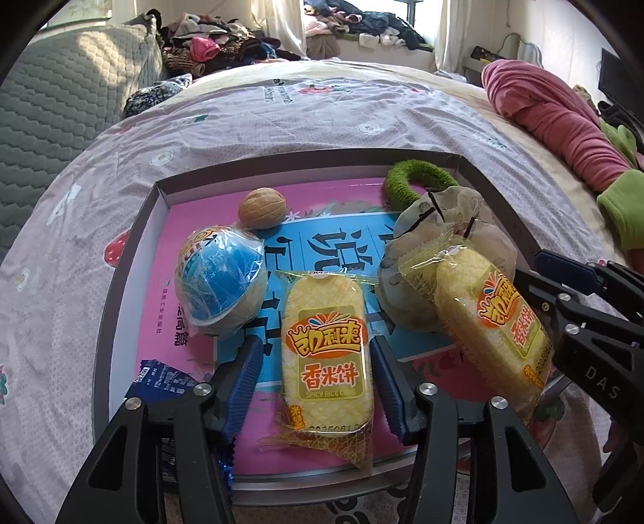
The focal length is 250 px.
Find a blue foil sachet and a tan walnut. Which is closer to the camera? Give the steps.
Blue foil sachet: at (160, 382), depth ≈ 9.6 cm
Tan walnut: at (262, 210), depth ≈ 16.3 cm
Compare the depths: 9.6 < 16.3
Closer to the camera: blue foil sachet
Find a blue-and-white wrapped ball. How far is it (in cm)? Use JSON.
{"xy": [221, 282], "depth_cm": 9.6}
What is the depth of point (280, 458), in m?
0.097
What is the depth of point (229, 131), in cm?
27.8
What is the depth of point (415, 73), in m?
0.836
